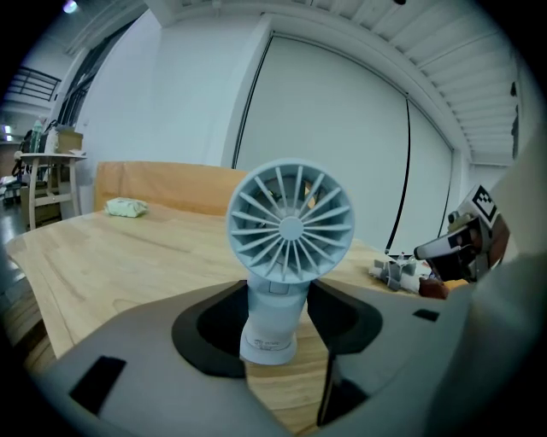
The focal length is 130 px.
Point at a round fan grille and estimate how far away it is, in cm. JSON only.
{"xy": [289, 220], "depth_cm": 6.8}
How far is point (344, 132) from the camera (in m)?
0.92
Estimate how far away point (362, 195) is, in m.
1.05
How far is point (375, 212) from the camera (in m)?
1.09
